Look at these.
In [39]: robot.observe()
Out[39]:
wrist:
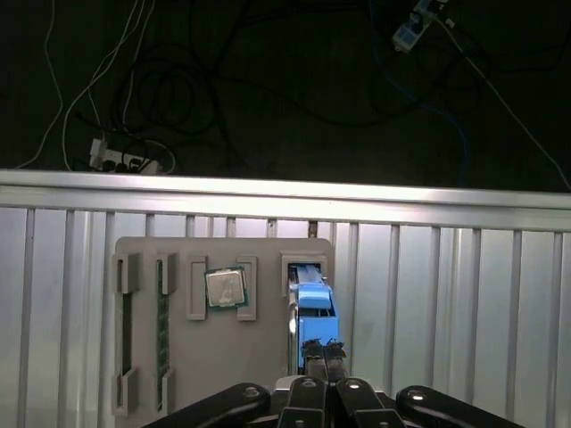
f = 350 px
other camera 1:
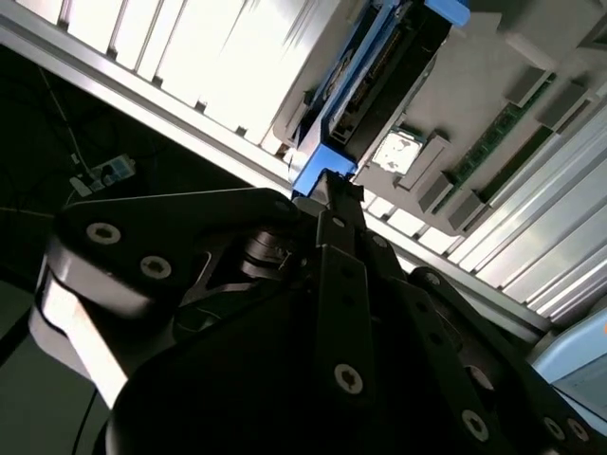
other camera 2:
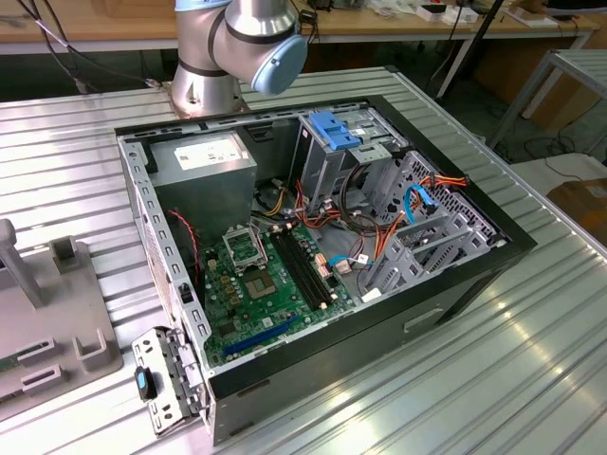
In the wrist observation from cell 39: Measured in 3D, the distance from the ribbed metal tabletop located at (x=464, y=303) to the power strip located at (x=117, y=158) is 1.114 metres.
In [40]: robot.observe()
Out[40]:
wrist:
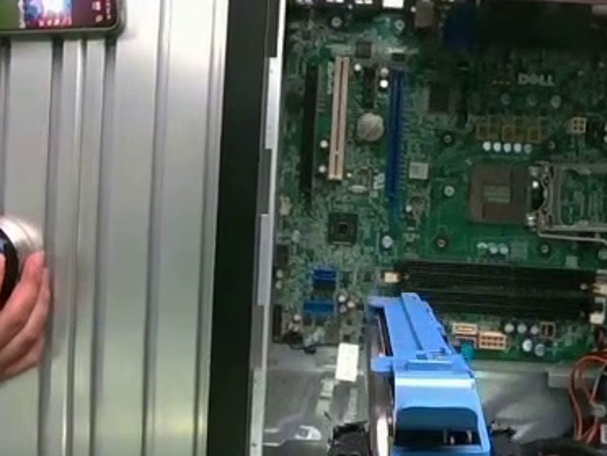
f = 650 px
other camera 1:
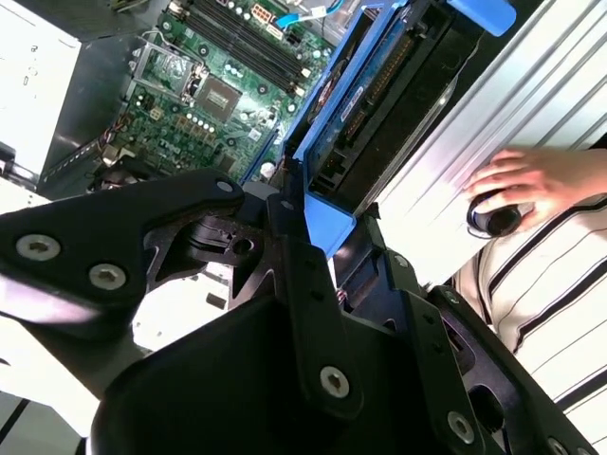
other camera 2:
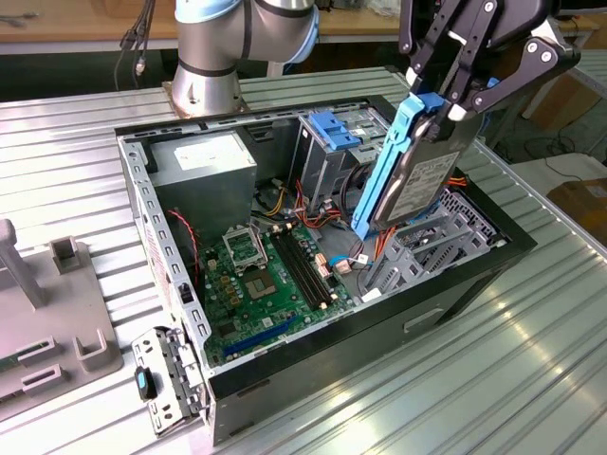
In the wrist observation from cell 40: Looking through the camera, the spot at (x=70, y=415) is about 0.514 metres away.
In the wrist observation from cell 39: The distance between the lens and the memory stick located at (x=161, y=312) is 0.316 metres.
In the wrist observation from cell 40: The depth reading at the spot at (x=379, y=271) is 0.462 metres.
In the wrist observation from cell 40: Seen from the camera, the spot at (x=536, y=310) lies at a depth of 0.446 metres.
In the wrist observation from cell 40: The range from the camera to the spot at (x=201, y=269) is 0.496 metres.
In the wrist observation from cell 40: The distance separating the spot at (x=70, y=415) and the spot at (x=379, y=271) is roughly 0.262 metres.
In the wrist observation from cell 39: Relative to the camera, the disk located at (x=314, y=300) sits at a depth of 0.182 metres.
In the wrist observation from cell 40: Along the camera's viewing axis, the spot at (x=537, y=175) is 0.445 metres out.
